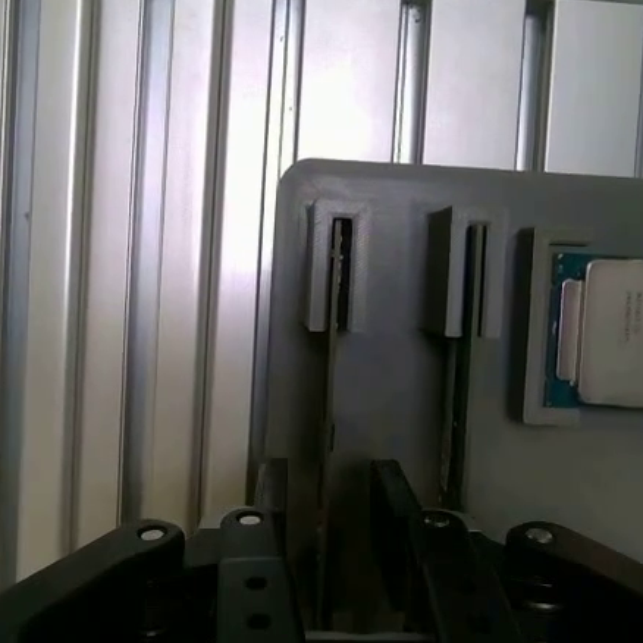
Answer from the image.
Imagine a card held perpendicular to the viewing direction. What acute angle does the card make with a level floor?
7°

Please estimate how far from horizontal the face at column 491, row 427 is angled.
1°

